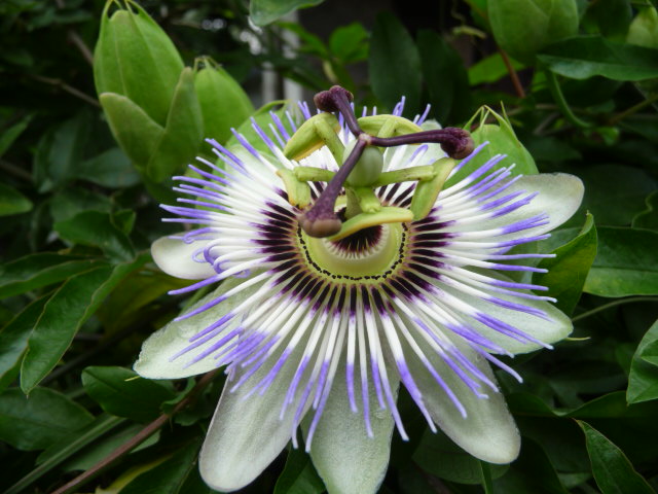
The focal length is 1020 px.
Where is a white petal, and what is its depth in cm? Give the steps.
Location: (545, 202)
Endpoints: (448, 230), (582, 185)
Size in pixels = √((582 − 448)² + (230 − 185)²) = 141 px
Physical size ≈ 2.5 cm
Depth = focal length × physical size ÷ size in pixels = 1020 × 2.5 ÷ 141 = 18.1 cm
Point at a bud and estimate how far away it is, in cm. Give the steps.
Location: (496, 145)
Endpoints: (464, 127), (534, 160)
Size in pixels = √((534 − 464)² + (160 − 127)²) = 77 px
Physical size ≈ 1.4 cm
Depth = focal length × physical size ÷ size in pixels = 1020 × 1.4 ÷ 77 = 18.5 cm
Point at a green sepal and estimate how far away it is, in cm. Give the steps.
Location: (179, 131)
Endpoints: (160, 181), (191, 69)
Size in pixels = √((191 − 160)² + (181 − 69)²) = 116 px
Physical size ≈ 2.5 cm
Depth = focal length × physical size ÷ size in pixels = 1020 × 2.5 ÷ 116 = 22.0 cm
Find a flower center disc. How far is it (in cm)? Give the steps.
Location: (359, 251)
Endpoints: (309, 257), (403, 246)
Size in pixels = √((403 − 309)² + (257 − 246)²) = 95 px
Physical size ≈ 1.7 cm
Depth = focal length × physical size ÷ size in pixels = 1020 × 1.7 ÷ 95 = 18.3 cm
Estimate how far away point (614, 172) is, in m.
0.24
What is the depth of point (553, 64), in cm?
21.7
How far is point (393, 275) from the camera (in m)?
0.18
